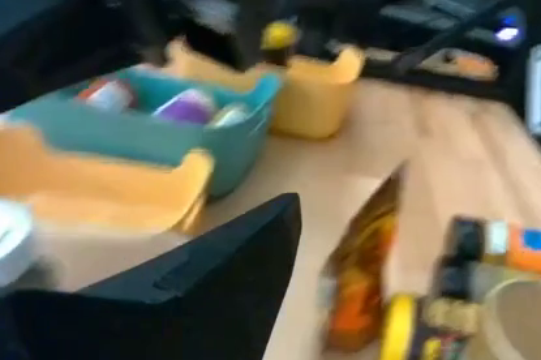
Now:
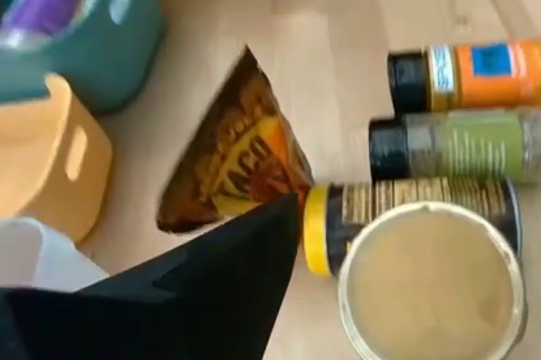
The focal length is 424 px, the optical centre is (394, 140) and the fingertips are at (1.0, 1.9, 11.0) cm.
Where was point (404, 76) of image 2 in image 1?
[467, 233]
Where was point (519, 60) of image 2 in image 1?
out of view
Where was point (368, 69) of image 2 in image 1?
[422, 231]
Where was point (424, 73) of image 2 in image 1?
[480, 238]
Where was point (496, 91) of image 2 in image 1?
[537, 263]
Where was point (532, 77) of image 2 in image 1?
out of view
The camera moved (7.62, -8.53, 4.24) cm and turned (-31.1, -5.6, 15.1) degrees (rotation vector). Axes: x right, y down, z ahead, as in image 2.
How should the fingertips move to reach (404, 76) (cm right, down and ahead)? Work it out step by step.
Match in image 1: (467, 233)
Lens distortion: small
With the camera's turn undone = (467, 233) rotated by (31.1, 5.6, -15.1) degrees = (507, -32)
Disparity in y = -32 - 76 = -108 px
Pixels from centre = -32 - 140 = -172 px
Depth = (focal length * move down - pixels from centre * move ahead) / disparity = (424 * (-8.53) - (-172) * 4.24) / (-108) = (-3616.72 - (-729.28)) / (-108) = -2887.44 / (-108) = 26.7 cm
Right of the camera = (x - centre x) * depth / focal length = (404 - 394) * 26.7 / 424 = 0.6 cm
Down from the camera = (y - centre y) * depth / focal length = (76 - 140) * 26.7 / 424 = -4.0 cm
Offset = (right, down, depth) - fingertips = (0.6, -4.0, 26.7) - (1.0, 1.9, 11.0) = (-0.4, -5.9, 15.7) cm
Would the fingertips close on that exact spot? no
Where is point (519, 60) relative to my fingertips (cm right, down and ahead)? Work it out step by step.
Match in image 1: out of view, so can't triangulate
Depth ≈ 26.5 cm
Right of the camera = (x - centre x) * depth / focal length = (519 - 394) * 26.5 / 424 = 7.8 cm
Down from the camera = (y - centre y) * depth / focal length = (60 - 140) * 26.5 / 424 = -5.0 cm
Offset = (right, down, depth) - fingertips = (7.8, -5.0, 26.5) - (1.0, 1.9, 11.0) = (6.8, -6.9, 15.5) cm
Would the fingertips close on that exact spot? no
